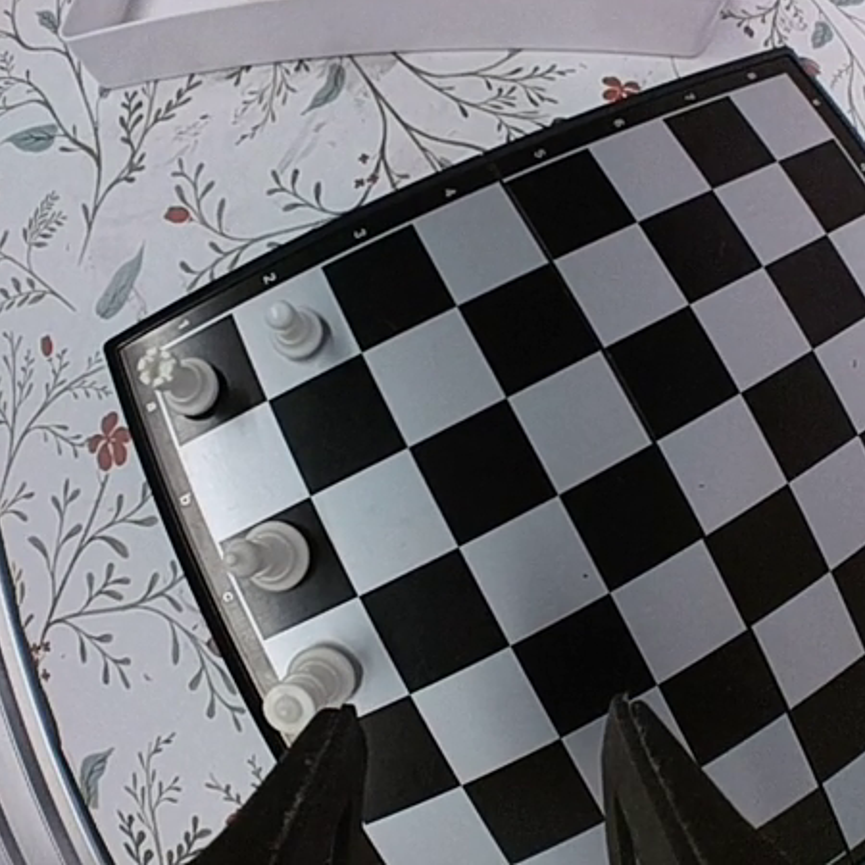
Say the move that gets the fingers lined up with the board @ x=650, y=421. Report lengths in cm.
Right 5.1 centimeters and up 0.2 centimeters.

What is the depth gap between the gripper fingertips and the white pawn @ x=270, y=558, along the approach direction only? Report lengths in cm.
Approx. 6.6 centimeters.

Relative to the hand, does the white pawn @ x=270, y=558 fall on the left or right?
Left.

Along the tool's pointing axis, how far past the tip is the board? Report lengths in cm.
Approx. 10.4 centimeters.

